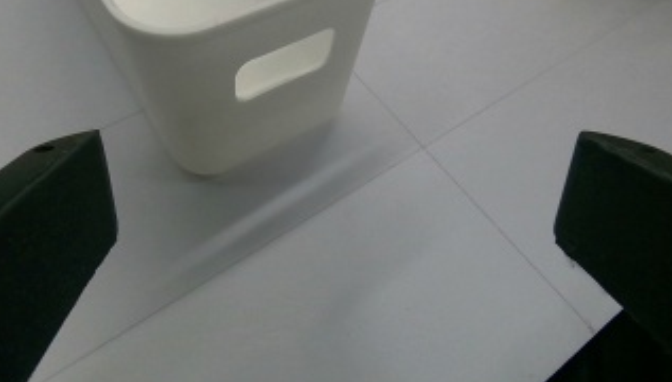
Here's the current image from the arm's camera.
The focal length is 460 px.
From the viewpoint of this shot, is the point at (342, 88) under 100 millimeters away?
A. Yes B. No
B
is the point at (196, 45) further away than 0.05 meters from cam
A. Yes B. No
A
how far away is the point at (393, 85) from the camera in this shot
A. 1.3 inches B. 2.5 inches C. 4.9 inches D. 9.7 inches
D
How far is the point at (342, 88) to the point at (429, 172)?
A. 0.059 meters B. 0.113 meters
A
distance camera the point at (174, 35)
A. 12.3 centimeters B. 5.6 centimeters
A
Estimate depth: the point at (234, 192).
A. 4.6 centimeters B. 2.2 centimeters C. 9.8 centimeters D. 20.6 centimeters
D
